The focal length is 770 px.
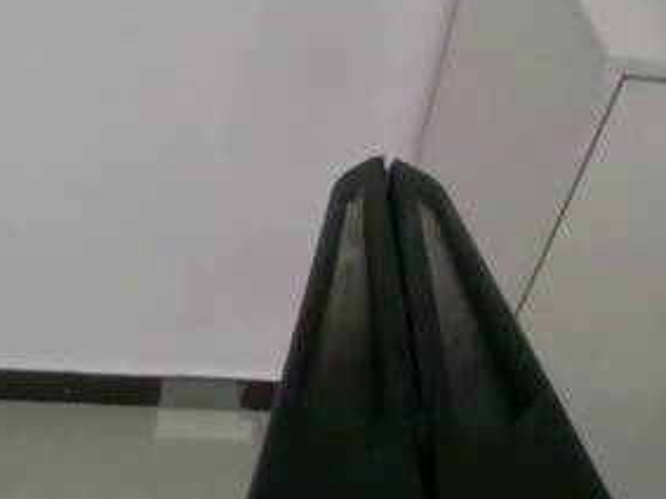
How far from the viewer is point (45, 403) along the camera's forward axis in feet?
3.244

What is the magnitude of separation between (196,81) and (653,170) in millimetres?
416

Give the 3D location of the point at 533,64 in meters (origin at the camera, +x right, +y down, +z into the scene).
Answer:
(0.111, -0.104, 0.422)

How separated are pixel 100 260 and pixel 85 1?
306mm

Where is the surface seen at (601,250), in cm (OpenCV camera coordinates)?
(14.1, 0.0, 40.3)

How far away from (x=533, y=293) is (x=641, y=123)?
0.119 m

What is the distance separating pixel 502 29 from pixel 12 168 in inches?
18.95

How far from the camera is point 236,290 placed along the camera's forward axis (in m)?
0.862

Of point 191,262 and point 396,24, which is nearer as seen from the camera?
point 396,24

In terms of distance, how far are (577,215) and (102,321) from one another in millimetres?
652

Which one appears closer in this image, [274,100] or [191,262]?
[274,100]

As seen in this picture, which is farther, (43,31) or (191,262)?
(191,262)

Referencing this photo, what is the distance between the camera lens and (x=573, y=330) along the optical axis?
0.456 meters

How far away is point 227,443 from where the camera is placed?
3.256 feet

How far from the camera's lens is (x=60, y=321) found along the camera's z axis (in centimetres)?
88.9

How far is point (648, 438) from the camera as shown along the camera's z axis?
22.57 inches

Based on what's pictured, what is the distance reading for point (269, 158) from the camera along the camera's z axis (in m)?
0.723

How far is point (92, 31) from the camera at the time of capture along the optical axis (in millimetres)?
619

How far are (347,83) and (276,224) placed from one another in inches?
7.28

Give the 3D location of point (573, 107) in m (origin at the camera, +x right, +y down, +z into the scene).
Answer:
(0.114, -0.068, 0.362)

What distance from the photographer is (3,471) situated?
3.062 ft
